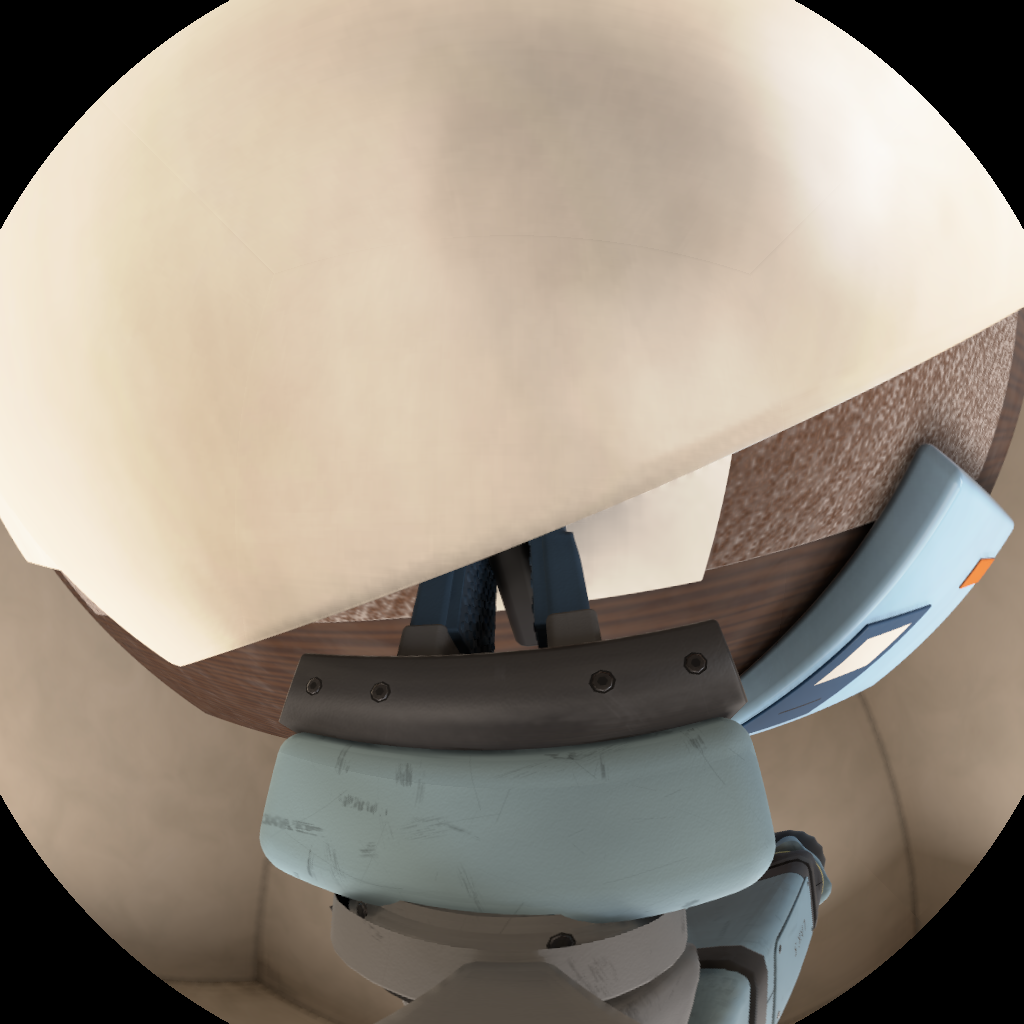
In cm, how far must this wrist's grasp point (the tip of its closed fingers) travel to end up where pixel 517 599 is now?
2.5

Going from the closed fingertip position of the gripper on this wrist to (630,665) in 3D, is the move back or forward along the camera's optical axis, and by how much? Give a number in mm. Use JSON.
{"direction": "back", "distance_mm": 73}

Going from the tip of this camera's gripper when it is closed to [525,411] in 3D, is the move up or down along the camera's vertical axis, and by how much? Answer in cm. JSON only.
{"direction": "up", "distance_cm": 1.8}

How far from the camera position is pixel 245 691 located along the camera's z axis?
363 millimetres

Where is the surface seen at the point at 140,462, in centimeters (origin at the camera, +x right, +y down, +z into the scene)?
(-5.0, -0.7, 2.8)

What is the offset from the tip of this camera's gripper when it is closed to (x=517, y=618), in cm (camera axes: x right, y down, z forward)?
(0.3, 3.5, 1.2)

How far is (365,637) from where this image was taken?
0.757 feet

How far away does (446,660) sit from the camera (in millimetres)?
66

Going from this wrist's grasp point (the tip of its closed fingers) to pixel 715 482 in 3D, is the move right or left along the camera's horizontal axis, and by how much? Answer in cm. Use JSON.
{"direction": "right", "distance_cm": 8.8}

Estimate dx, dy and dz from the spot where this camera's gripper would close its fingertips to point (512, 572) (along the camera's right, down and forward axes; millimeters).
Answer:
(1, 12, -6)

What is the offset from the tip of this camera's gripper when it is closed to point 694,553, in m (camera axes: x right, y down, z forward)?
(0.092, 0.011, 0.029)

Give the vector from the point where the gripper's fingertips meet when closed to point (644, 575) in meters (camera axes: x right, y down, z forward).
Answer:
(0.068, 0.023, 0.038)

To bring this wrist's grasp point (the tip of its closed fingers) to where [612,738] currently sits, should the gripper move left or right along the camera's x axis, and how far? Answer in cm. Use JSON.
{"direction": "right", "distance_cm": 1.7}

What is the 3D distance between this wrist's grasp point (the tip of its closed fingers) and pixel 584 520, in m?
0.04

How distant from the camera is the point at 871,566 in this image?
14.8cm

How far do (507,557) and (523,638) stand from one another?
2.12 inches

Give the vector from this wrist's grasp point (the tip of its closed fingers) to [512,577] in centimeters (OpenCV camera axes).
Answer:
(0.1, 1.4, -0.4)

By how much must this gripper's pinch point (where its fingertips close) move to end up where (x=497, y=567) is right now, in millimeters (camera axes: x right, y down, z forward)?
(-5, 10, -7)
